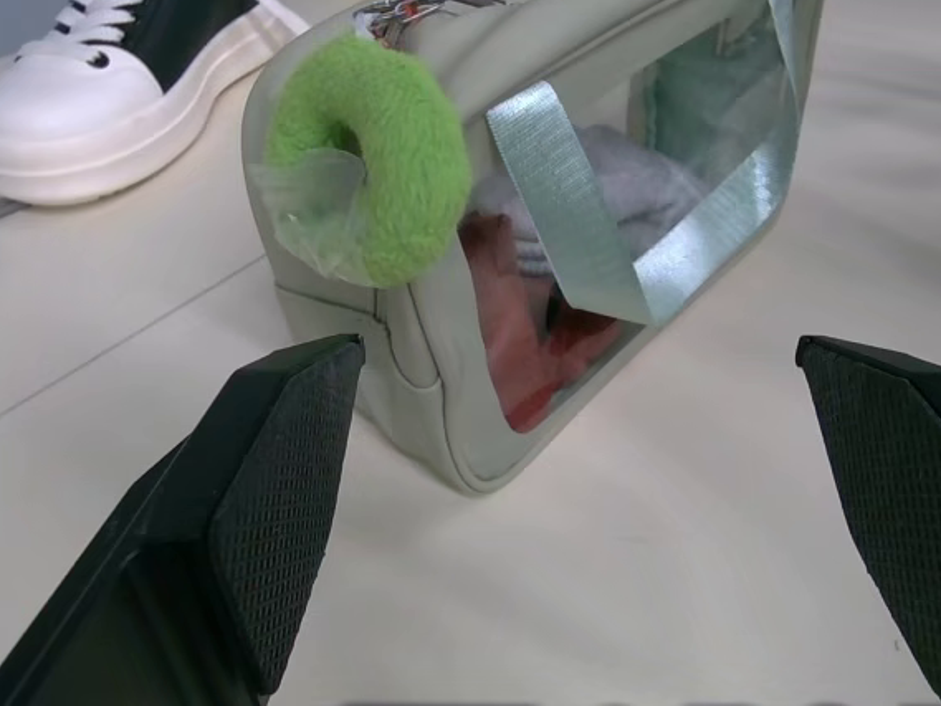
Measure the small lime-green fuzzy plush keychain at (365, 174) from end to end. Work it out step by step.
True span ≈ 5.3 cm
Edge pixels: (335, 276), (402, 53)
Span in pixels = √((402 − 335)² + (276 − 53)²) = 233 px
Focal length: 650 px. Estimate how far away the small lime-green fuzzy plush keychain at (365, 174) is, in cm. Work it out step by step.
Distance from the camera = focal length × true span / span in pixels = 650 × 5.3 / 233 = 14.8 cm
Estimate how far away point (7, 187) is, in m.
0.36
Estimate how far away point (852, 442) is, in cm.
8.8
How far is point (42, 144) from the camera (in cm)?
35.0
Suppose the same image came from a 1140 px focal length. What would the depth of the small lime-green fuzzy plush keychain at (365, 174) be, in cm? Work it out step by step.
Distance from the camera = focal length × true span / span in pixels = 1140 × 5.3 / 233 = 25.9 cm
